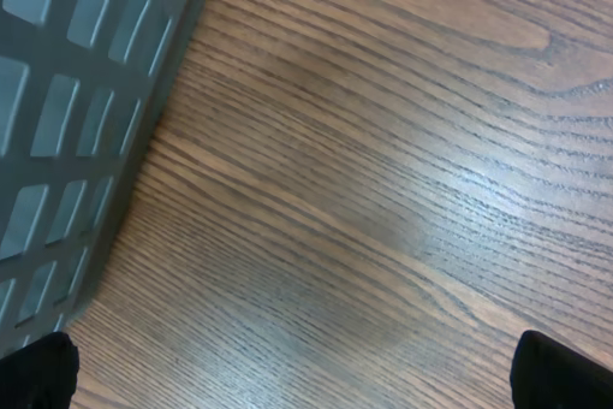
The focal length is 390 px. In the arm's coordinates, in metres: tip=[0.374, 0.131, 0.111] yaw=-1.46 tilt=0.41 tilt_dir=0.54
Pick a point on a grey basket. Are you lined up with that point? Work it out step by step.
Grey basket: at (35, 77)
Going straight down, the gripper lands at: (321, 261)
Offset right in the picture ≈ -0.084 m
Offset up in the picture ≈ 0.074 m
Picture right, in the arm's axes = (cos(yaw), sin(yaw)) = (cos(-1.46), sin(-1.46)) = (0.111, -0.994)
Picture up, in the arm's axes = (-sin(yaw), cos(yaw)) = (0.994, 0.111)
Move = offset right * picture right + offset up * picture up = -0.084 * (0.111, -0.994) + 0.074 * (0.994, 0.111) = (0.064, 0.092) m
New position = tip + move = (0.374, 0.131) + (0.064, 0.092) = (0.438, 0.223) m
Distance to move = sqrt(0.064^2 + 0.092^2) = 0.112 m
Lined up (within 0.02 m)? 0.112 >= 0.02, so no
